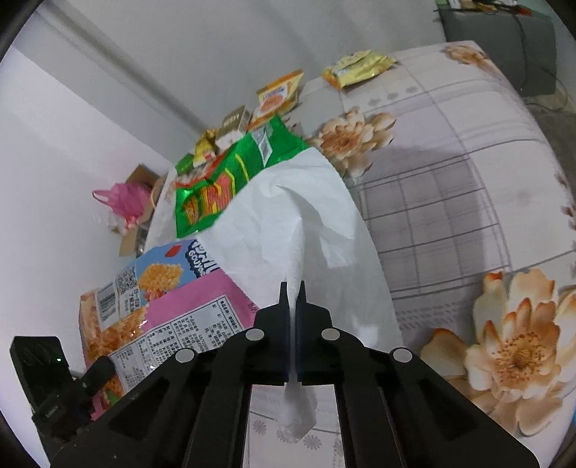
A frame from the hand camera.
Q1. Say how far point <365, 211> is from point <359, 154>. Give it in inches. Answer in JSON.
A1. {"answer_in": 2.5}

Q2. Please identify which of point <365, 211> and point <134, 231> is nearest the camera. Answer in JSON.
A2. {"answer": "point <365, 211>"}

Q3. What's the length of the vector from point <134, 231> to point <251, 218> (inches)? Answer in JSON.
A3. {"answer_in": 46.2}

